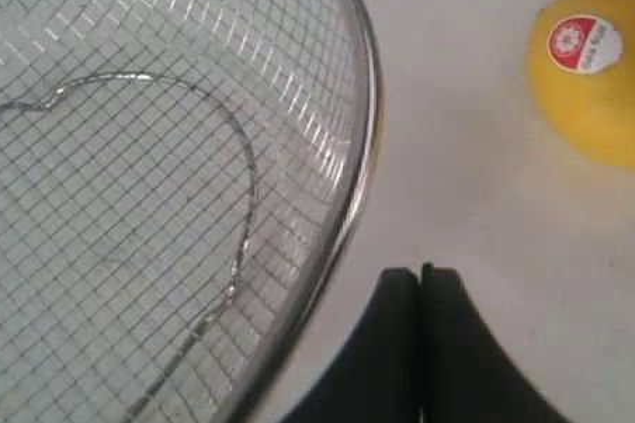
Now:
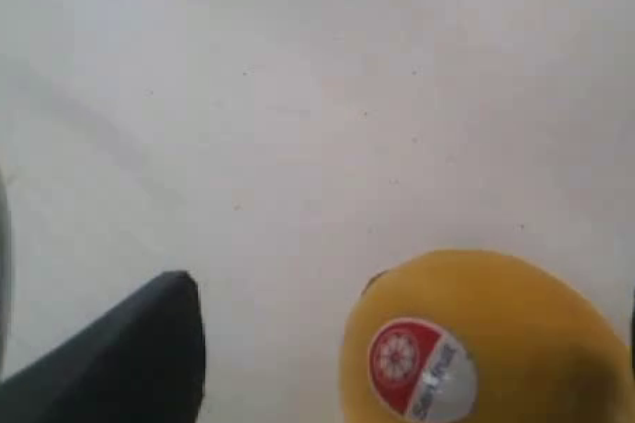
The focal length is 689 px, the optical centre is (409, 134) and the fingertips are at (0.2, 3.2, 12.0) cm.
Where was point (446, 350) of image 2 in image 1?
[600, 28]
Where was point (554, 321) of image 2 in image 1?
out of view
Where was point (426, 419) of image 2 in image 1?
[590, 68]
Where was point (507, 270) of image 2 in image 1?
out of view
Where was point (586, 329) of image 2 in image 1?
out of view
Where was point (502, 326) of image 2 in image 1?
out of view
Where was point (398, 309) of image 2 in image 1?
[565, 13]
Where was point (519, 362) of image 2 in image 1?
out of view
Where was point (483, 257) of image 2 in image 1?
out of view
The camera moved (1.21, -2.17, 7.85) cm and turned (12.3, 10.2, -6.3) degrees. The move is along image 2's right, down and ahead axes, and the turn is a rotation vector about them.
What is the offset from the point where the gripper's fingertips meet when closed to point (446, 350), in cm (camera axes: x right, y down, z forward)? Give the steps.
Match in image 1: (600, 28)
Lens distortion: small
Corrected for the turn = (600, 28) rotated by (-12.3, -10.2, 6.3) degrees = (474, 192)
Disparity in y = 192 - 350 = -158 px
Pixels from centre = 192 - 134 = 58 px
Depth = (focal length × move down - pixels from centre × move ahead) / disparity = (689 × (-2.17) - 58 × 7.85) / (-158) = (-1495.13 - 455.3) / (-158) = -1950.43 / (-158) = 12.3 cm
Right of the camera = (x - centre x) × depth / focal length = (446 - 409) × 12.3 / 689 = 0.7 cm
Down from the camera = (y - centre y) × depth / focal length = (350 - 134) × 12.3 / 689 = 3.9 cm
From the fingertips = (right, down, depth) - fingertips = (0.7, 3.9, 12.3) - (0.2, 3.2, 12.0) = (0.5, 0.7, 0.3) cm
Between the fingers? yes
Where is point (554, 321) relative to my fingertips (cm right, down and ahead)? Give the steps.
Match in image 1: out of view, so can't triangulate
Depth ≈ 13.2 cm
Right of the camera = (x - centre x) × depth / focal length = (554 - 409) × 13.2 / 689 = 2.8 cm
Down from the camera = (y - centre y) × depth / focal length = (321 - 134) × 13.2 / 689 = 3.6 cm
From the fingertips = (right, down, depth) - fingertips = (2.8, 3.6, 13.2) - (0.2, 3.2, 12.0) = (2.6, 0.4, 1.2) cm
Between the fingers? maybe
